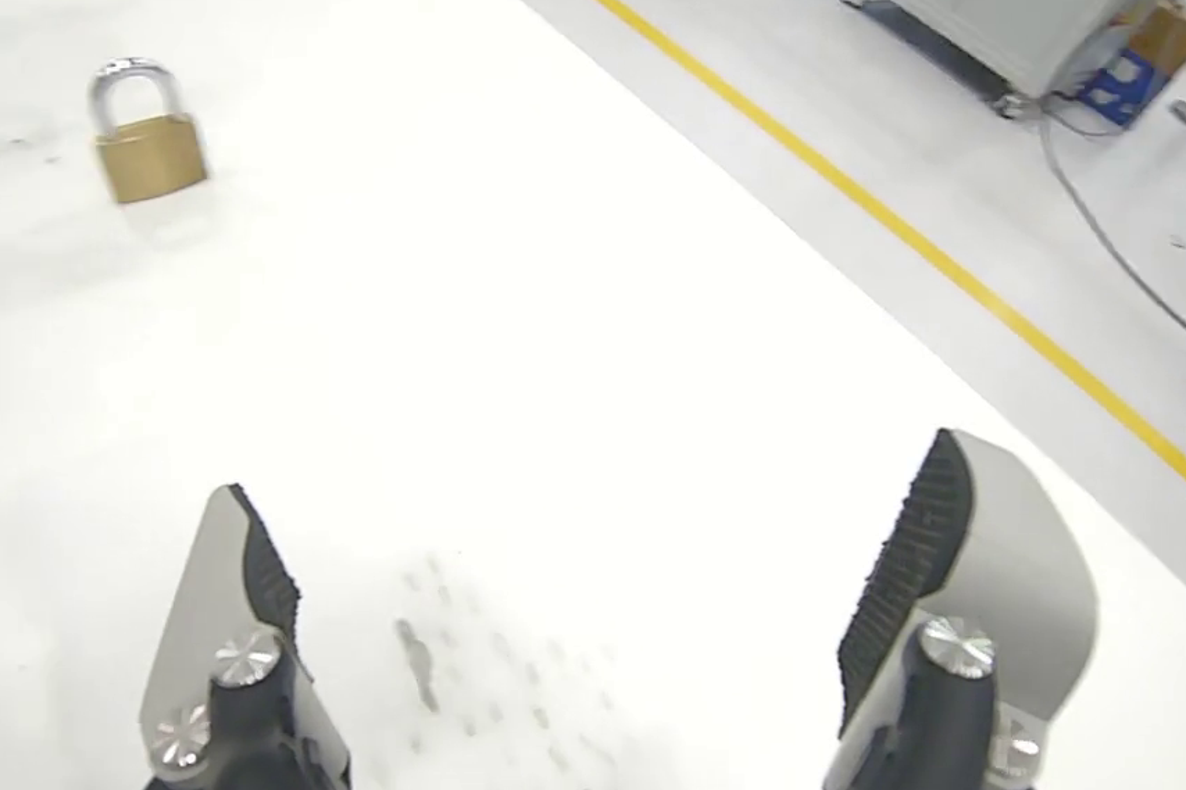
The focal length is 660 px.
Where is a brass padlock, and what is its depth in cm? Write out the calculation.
Pixel: (153, 156)
Endpoints: (96, 142), (184, 112)
Size in the image = √((184 − 96)² + (142 − 112)²) = 93 px
Physical size ≈ 4.3 cm
Distance from the camera = focal length × physical size ÷ size in the image = 660 × 4.3 ÷ 93 = 30.5 cm
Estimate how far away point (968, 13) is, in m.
2.394
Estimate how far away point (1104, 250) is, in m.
2.011
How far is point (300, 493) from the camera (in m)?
0.251
